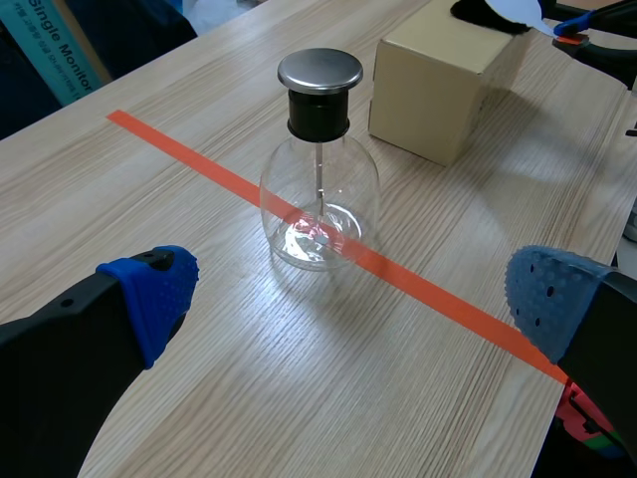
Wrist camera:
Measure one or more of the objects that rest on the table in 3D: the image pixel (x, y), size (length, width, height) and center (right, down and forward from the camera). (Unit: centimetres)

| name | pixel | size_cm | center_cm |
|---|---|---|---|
| clear glass bottle | [320, 192] | [7.9, 6.2, 15.4] | [0.1, -3.8, 27.5] |

